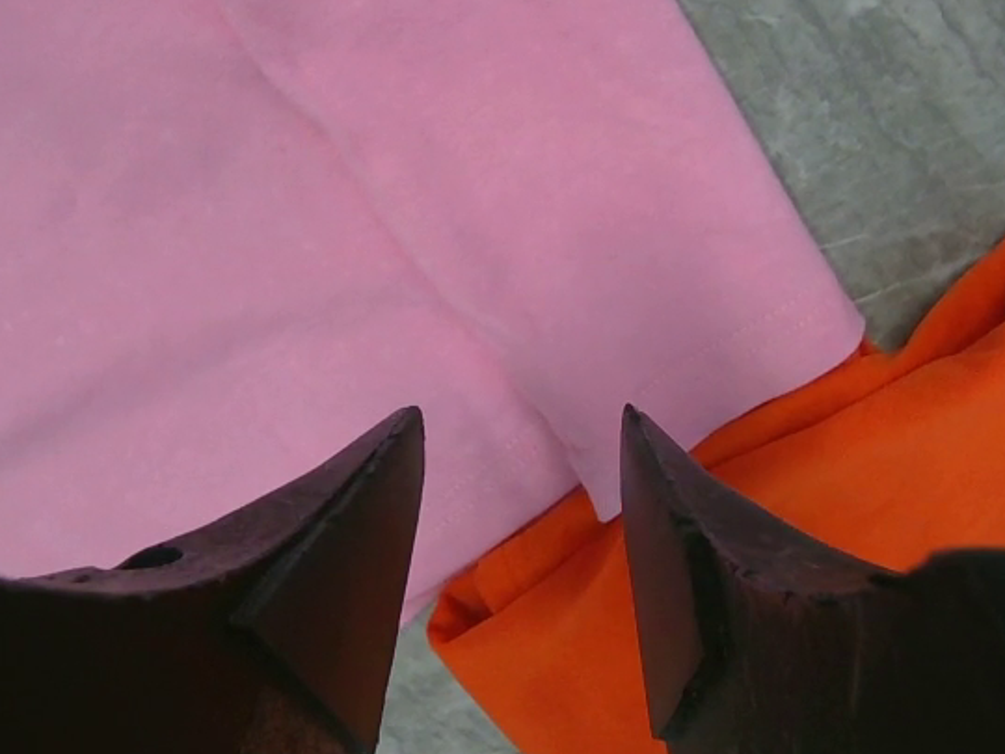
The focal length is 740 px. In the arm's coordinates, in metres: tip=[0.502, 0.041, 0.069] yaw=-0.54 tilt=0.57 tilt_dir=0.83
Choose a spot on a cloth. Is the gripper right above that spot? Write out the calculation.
Cloth: at (979, 436)
Going straight down, the gripper lands at: (504, 346)
Gap right in the picture ≈ 0.118 m
Gap up in the picture ≈ -0.018 m
Picture right, in the arm's axes = (cos(yaw), sin(yaw)) = (cos(-0.54), sin(-0.54)) = (0.858, -0.514)
Picture up, in the arm's axes = (-sin(yaw), cos(yaw)) = (0.514, 0.858)
Move = gap right · picture right + gap up · picture up = 0.118 · (0.858, -0.514) + (-0.018) · (0.514, 0.858) = (0.092, -0.076) m
New position = tip + move = (0.502, 0.041) + (0.092, -0.076) = (0.594, -0.035) m
Distance to move = √(0.092² + (-0.076)²) = 0.119 m
Lined up (within 0.02 m)? 0.119 ≥ 0.02, so no
